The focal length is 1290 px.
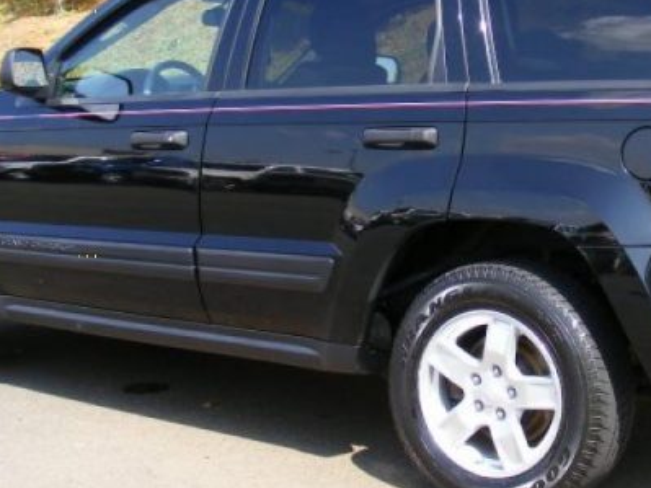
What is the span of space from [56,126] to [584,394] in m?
2.68

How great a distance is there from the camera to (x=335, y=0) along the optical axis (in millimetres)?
4924

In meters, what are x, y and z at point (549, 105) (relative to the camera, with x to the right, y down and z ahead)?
(0.72, -0.45, 4.14)

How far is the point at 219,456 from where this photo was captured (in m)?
5.13

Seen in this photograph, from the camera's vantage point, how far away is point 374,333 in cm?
476

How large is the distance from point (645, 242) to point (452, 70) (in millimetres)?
962

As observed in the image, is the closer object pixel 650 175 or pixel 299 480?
pixel 650 175

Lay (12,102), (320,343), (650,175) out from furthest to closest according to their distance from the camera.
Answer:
(12,102) > (320,343) > (650,175)

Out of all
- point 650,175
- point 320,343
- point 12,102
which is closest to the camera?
point 650,175

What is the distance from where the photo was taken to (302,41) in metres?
4.96

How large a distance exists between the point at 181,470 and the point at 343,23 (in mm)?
1793

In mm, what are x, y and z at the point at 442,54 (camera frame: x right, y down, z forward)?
(411, -664, 4497)

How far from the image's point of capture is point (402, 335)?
4.50 metres

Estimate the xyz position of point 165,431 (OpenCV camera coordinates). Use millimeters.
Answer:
(-661, 777, 5480)

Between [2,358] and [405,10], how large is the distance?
3199 millimetres

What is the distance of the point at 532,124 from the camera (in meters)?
4.15

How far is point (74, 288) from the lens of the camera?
5.58 metres

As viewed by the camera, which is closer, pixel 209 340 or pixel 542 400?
pixel 542 400

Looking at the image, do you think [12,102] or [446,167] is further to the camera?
[12,102]

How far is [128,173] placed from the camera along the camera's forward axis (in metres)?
5.27

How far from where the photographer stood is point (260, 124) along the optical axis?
15.9 ft

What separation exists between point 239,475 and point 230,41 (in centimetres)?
168

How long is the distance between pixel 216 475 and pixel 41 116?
181 cm
